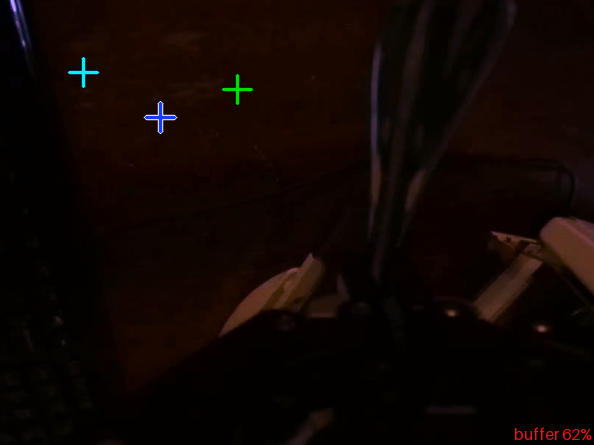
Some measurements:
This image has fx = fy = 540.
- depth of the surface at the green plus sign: 26.1 centimeters.
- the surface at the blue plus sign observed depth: 25.8 centimeters.
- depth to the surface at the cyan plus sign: 23.1 centimeters.
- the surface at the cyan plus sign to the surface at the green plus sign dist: 7.0 centimeters.
